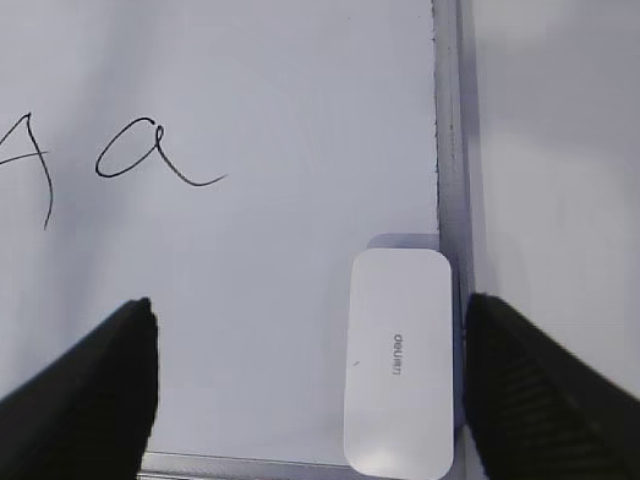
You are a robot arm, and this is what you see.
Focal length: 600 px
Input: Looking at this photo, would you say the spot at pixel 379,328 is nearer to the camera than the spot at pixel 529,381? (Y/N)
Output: N.
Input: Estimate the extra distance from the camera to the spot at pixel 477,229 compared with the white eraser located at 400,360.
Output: Something like 2.2 in.
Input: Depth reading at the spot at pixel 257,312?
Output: It's about 16.2 in away.
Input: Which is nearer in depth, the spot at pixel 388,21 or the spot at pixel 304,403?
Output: The spot at pixel 304,403 is closest.
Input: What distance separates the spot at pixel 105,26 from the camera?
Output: Approximately 20.6 in.
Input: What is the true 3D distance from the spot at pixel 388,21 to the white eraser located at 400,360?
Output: 10.4 in
